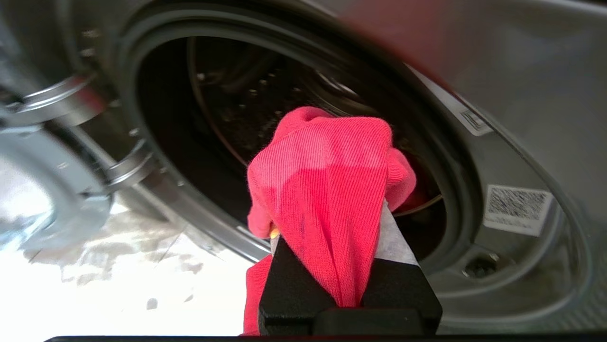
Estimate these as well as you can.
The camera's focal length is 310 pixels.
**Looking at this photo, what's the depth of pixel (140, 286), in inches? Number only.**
35.0

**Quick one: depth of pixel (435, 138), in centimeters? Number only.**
20.3

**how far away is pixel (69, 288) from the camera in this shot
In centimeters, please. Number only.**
88.9

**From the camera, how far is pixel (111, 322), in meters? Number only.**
0.845

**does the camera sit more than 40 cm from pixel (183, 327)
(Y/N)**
Y

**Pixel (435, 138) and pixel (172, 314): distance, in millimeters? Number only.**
902

